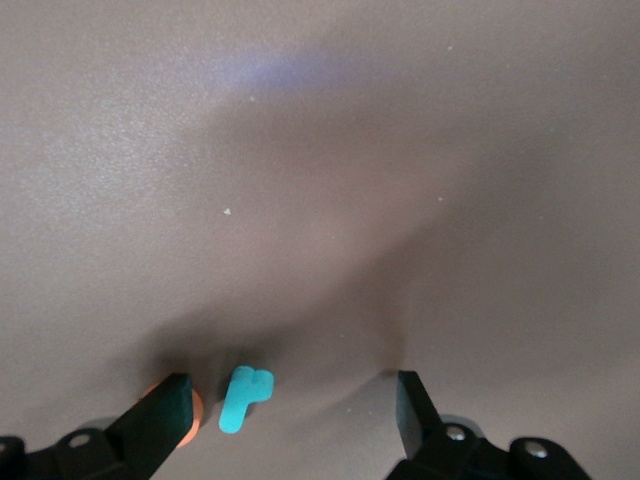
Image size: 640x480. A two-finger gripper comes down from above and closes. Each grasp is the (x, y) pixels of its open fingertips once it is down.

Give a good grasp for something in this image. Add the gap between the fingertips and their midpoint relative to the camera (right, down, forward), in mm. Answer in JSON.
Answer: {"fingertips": [[201, 368], [278, 418]], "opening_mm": 37, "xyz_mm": [-32, 59, 150]}

